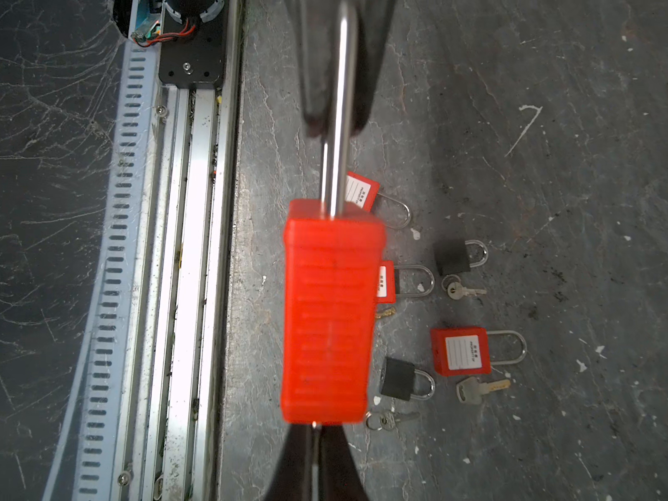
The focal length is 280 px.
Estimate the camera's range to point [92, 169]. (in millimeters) 291 millimeters
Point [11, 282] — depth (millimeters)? 272 millimeters
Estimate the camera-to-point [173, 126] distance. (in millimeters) 301 millimeters
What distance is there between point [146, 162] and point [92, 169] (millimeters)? 60 millimeters
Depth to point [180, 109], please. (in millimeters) 307 millimeters
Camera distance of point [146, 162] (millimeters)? 294 millimeters
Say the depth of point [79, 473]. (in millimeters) 253 millimeters
